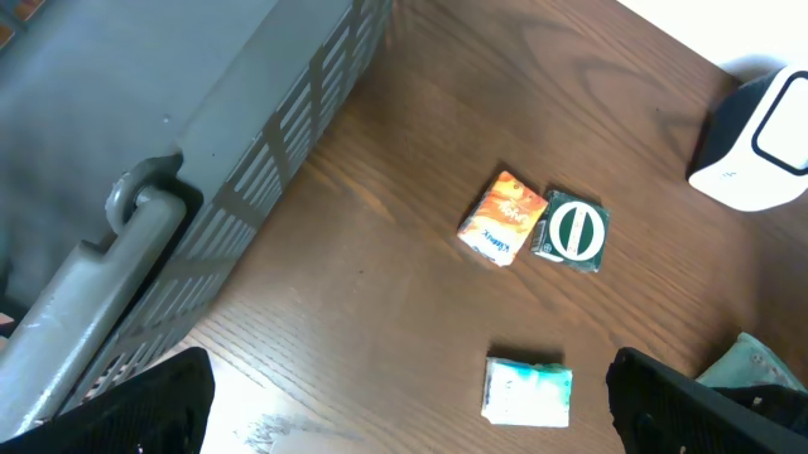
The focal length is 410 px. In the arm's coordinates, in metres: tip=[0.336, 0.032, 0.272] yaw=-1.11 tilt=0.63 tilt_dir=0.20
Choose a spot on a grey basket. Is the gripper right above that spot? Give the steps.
Grey basket: pixel (190, 150)
Where the gripper would land: (346, 311)
Gap right in the image ~ -0.077 m
Gap up in the image ~ 0.075 m
Image right, in the arm's axes = (cos(yaw), sin(yaw)) = (cos(-1.11), sin(-1.11)) = (0.445, -0.896)
Image up, in the arm's axes = (-sin(yaw), cos(yaw)) = (0.896, 0.445)
Move = gap right * image right + gap up * image up = -0.077 * (0.445, -0.896) + 0.075 * (0.896, 0.445) = (0.033, 0.102) m
Target = tip + move = (0.336, 0.032) + (0.033, 0.102) = (0.369, 0.134) m
Length of the move = sqrt(0.033**2 + 0.102**2) = 0.107 m
Lined up (within 0.02 m)? 0.107 >= 0.02, so no
